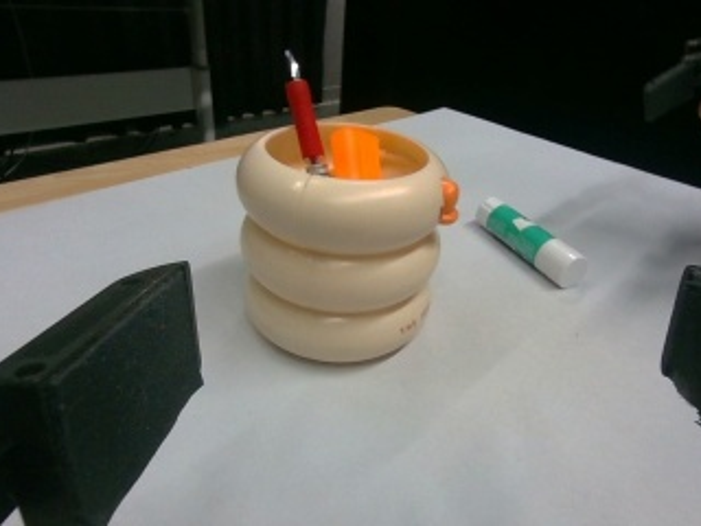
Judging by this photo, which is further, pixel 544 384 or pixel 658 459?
pixel 544 384

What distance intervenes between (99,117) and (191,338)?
1814 millimetres

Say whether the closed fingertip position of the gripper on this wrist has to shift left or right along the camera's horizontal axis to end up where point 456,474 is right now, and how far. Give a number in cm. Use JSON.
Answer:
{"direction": "right", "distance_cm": 2.7}

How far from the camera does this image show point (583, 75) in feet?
3.15

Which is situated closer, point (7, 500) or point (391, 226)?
point (7, 500)

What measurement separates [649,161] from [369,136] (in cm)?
86.3

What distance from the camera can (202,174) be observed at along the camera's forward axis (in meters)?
0.43

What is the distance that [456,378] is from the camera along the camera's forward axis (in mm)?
244

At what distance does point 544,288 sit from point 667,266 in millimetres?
121

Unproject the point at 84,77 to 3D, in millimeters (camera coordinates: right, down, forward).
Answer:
(-830, -580, 1548)

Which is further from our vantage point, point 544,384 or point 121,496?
point 544,384

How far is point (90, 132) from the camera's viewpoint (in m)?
2.00

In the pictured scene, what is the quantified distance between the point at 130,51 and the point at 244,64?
2.261ft

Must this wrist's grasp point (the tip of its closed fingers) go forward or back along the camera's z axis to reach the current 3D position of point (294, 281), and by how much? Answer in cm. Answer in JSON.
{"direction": "forward", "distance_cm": 10.6}

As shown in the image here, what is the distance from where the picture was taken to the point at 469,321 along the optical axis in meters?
0.28

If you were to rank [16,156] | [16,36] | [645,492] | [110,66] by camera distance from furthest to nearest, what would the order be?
[16,156] > [110,66] > [16,36] > [645,492]

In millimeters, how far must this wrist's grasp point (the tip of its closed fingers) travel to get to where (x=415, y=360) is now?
148

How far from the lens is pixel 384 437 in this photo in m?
0.21

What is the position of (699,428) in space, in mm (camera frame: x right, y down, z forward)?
(175, 83, 224)

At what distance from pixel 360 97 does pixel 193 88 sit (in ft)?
2.11

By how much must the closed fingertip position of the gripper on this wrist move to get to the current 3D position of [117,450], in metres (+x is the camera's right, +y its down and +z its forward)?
(-0.051, 0.019, -0.043)

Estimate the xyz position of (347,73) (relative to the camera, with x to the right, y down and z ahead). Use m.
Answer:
(-0.008, -0.638, 1.605)

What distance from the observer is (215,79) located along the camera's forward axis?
223.4cm

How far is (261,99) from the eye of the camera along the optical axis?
246.6cm

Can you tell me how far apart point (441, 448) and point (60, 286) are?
232 mm

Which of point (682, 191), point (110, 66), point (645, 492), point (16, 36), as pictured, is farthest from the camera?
point (110, 66)

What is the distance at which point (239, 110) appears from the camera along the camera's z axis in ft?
7.89
